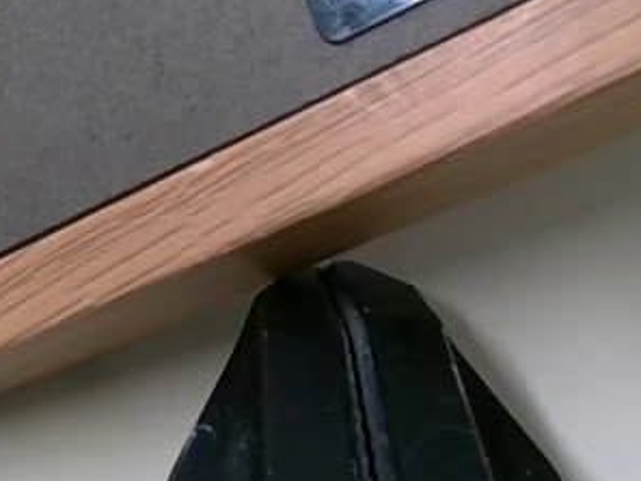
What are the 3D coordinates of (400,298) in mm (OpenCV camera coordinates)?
(7, 5, 80)

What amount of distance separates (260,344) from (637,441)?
39 mm

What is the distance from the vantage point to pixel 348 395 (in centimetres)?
7.0

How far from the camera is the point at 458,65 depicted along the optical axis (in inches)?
2.94

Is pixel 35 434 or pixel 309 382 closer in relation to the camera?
pixel 309 382

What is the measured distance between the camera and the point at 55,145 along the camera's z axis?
91 millimetres

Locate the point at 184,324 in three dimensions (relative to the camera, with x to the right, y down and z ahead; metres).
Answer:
(-0.017, 0.011, 0.107)

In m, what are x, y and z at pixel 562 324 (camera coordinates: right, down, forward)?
(0.025, 0.009, 0.090)

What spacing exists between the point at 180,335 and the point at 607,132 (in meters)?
0.056

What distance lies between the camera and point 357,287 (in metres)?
0.081

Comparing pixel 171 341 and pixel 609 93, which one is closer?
pixel 609 93

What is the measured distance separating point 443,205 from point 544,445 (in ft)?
0.085

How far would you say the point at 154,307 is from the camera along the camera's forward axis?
0.090 m

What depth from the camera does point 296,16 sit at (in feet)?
0.270

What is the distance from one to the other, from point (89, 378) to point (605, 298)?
0.217 ft

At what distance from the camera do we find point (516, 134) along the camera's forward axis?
0.074 metres

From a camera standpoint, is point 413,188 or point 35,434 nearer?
point 413,188

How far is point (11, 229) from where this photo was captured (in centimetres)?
9.0

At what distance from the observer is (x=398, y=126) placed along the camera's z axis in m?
0.076

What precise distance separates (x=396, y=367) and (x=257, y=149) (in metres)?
0.024

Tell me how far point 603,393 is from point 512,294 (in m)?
0.013
